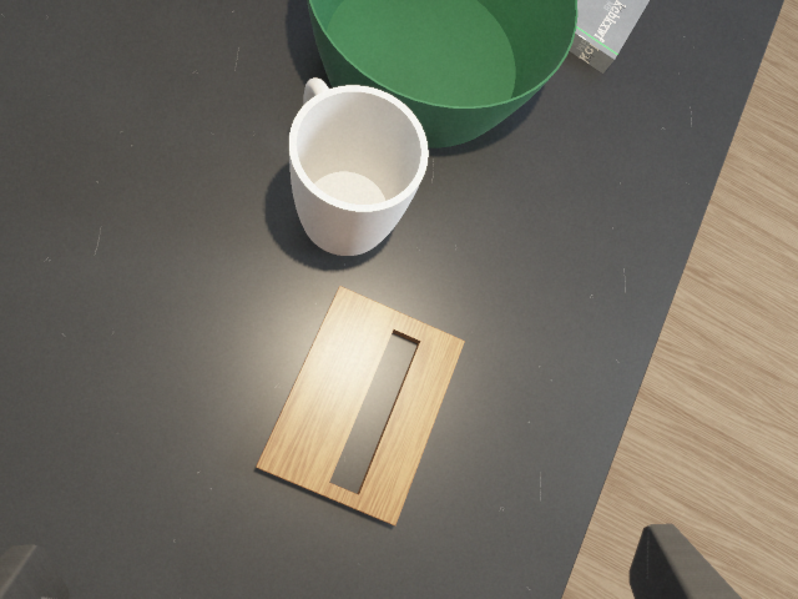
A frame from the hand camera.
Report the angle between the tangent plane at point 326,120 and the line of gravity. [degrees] 1
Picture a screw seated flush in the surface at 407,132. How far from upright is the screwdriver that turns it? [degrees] 89
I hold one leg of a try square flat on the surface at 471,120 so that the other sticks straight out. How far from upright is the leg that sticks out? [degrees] 81
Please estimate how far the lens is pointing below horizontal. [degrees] 72
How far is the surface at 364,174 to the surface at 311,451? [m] 0.21
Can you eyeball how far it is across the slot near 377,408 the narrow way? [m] 0.02
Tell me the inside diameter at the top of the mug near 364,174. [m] 0.07
